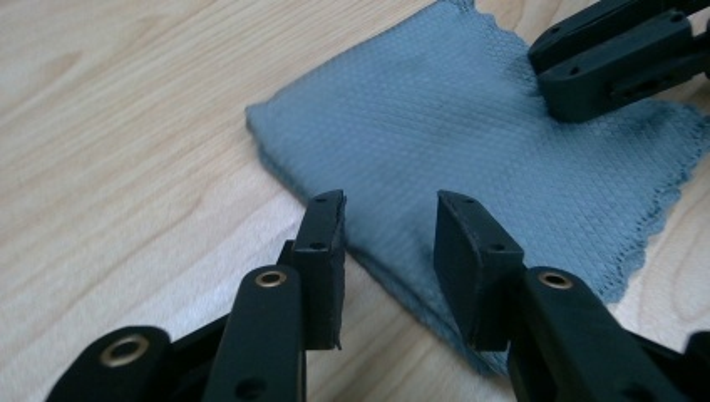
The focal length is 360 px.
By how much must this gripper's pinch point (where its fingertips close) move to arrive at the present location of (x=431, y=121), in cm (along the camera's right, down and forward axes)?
(1.6, -3.4, 0.9)

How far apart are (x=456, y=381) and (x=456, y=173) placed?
0.192 feet

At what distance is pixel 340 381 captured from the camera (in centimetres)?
9.6

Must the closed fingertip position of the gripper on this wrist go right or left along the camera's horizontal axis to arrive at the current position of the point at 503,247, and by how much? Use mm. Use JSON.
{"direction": "right", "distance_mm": 19}

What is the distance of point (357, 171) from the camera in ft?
0.36

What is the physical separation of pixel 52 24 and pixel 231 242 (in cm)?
14.0

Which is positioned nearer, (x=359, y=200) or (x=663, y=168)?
(x=359, y=200)

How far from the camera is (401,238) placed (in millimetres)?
98

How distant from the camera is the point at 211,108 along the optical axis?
0.457 feet

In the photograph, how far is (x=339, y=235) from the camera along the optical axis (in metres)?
0.09

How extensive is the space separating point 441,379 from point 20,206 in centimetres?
14.1

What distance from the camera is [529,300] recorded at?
0.06 m

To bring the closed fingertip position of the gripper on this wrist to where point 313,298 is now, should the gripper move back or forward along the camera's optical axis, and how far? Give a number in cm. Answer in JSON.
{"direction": "back", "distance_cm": 4.1}

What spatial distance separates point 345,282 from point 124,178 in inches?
3.34

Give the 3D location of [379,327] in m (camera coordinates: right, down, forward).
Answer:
(0.007, 0.036, 0.103)

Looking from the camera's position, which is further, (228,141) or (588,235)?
(228,141)

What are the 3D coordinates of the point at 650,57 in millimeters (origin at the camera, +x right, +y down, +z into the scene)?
(91, -44, 111)

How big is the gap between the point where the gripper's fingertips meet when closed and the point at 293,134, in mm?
41

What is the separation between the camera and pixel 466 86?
0.13m

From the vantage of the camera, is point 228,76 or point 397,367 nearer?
point 397,367

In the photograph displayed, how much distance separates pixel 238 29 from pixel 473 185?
125 mm

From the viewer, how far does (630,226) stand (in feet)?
0.38

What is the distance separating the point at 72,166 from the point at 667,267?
0.653 ft

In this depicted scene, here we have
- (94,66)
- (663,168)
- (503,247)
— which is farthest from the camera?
(94,66)

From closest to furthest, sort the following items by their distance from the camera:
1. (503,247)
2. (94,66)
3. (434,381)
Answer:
(503,247) < (434,381) < (94,66)

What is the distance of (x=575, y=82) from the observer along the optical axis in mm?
120

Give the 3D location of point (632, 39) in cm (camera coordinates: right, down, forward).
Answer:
(8.7, -5.1, 11.3)
